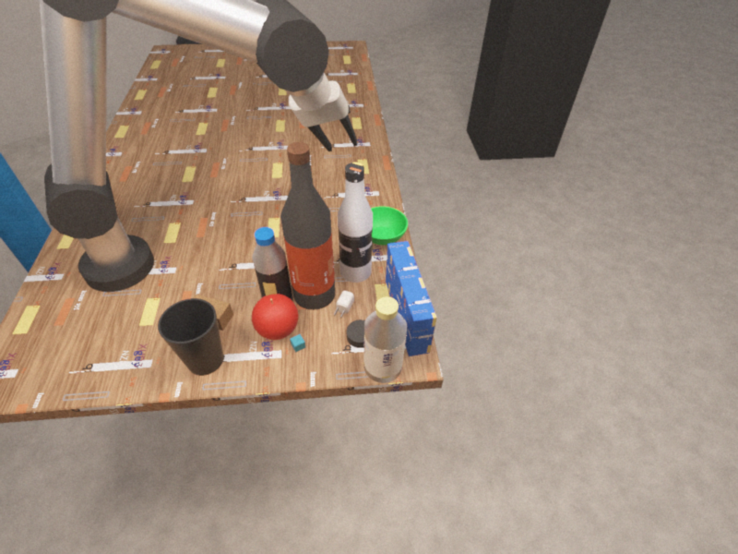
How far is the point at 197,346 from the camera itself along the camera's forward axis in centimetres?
65.2

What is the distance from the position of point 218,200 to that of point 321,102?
15.46 inches

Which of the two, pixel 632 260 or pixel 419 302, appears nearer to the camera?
pixel 419 302

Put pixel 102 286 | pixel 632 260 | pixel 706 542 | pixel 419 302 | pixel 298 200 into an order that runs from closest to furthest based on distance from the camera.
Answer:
pixel 298 200
pixel 419 302
pixel 102 286
pixel 706 542
pixel 632 260

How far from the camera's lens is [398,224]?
944 mm

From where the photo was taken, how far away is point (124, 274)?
816mm

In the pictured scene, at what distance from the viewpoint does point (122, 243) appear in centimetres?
81.1

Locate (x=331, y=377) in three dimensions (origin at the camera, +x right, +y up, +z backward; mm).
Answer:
(-59, -157, -722)

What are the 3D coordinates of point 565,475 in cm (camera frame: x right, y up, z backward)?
(62.3, -63.2, -146.0)

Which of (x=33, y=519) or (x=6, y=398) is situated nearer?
(x=6, y=398)

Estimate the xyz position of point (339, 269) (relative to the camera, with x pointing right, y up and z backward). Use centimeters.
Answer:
(-5.7, 1.5, -88.0)

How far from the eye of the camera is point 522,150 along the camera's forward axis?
103.25 inches

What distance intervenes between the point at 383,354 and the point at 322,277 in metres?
0.18

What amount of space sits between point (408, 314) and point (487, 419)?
103.8 cm

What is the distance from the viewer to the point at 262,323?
0.72 meters

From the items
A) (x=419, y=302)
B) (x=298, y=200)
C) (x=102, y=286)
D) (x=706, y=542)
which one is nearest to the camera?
(x=298, y=200)

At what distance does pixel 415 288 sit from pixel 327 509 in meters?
0.97

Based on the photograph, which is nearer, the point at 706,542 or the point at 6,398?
the point at 6,398

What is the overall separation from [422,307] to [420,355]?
3.94 inches

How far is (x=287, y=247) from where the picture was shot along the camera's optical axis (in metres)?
0.72

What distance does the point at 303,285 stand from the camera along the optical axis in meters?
0.77

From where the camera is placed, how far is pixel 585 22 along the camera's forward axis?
213.7 cm

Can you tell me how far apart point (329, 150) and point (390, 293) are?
0.32m
